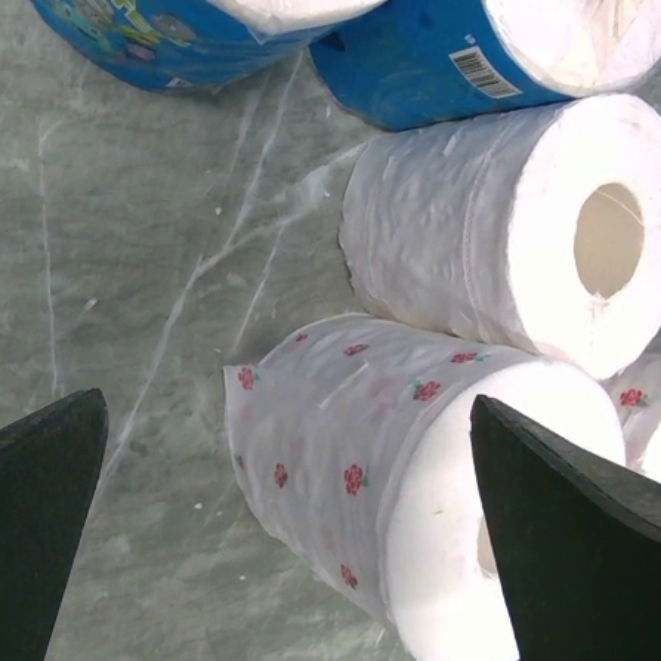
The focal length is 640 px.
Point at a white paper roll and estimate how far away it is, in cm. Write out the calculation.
Location: (351, 405)
Endpoints: (332, 586), (463, 341)
Apparent size = √((463 - 332)² + (586 - 341)²) = 278 px
Physical size ≈ 9.6 cm
Distance from the camera = focal length · physical size / apparent size = 640 · 9.6 / 278 = 22.1 cm
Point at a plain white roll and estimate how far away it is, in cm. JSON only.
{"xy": [515, 228], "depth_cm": 20.5}
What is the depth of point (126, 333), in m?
0.249
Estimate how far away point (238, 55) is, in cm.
18.1
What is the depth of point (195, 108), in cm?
24.9
